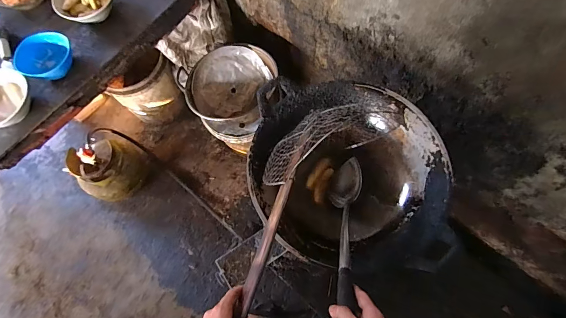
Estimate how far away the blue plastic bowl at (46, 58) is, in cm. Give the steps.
Endpoints: (13, 55), (72, 55)
Real size ~ 15.2 cm
Apparent size = 72 - 13 = 59 px
Focal length ~ 330 px
Depth = focal length * real size / apparent size = 330 * 15.2 / 59 = 85.0 cm
